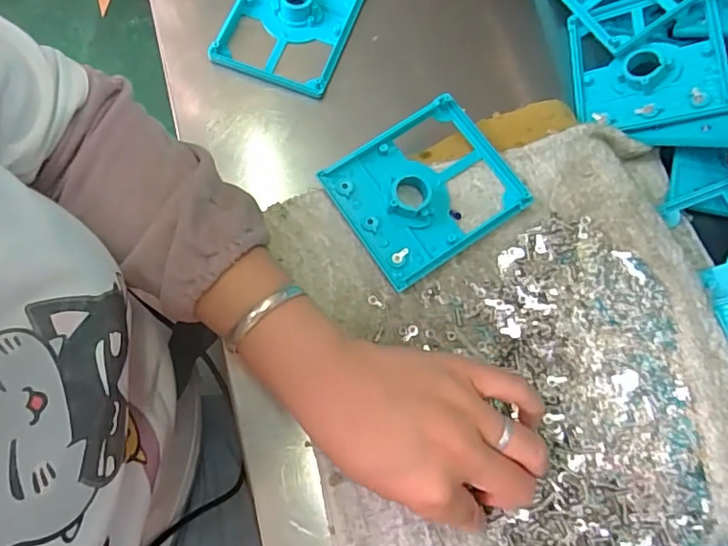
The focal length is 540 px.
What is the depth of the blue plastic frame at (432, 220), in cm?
37.1
